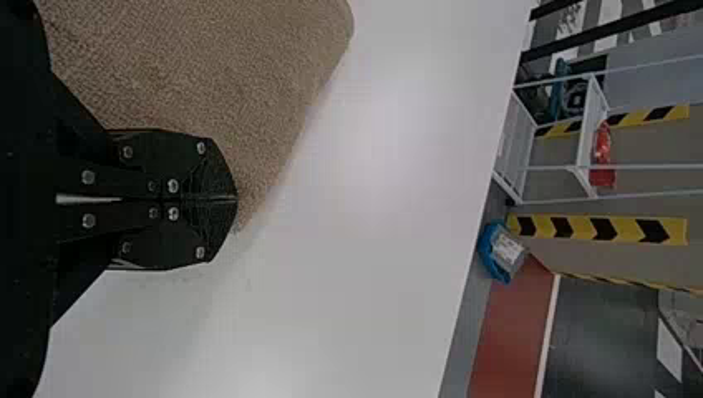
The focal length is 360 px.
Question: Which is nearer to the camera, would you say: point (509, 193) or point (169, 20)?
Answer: point (169, 20)

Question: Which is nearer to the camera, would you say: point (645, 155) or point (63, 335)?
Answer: point (63, 335)

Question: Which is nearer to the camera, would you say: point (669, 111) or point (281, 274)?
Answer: point (281, 274)

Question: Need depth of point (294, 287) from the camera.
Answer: roughly 10.5 inches

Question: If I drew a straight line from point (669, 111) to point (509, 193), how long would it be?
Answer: roughly 33.4 inches

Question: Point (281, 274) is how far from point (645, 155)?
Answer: roughly 85.1 inches

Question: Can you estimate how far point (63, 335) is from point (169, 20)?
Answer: roughly 6.9 inches

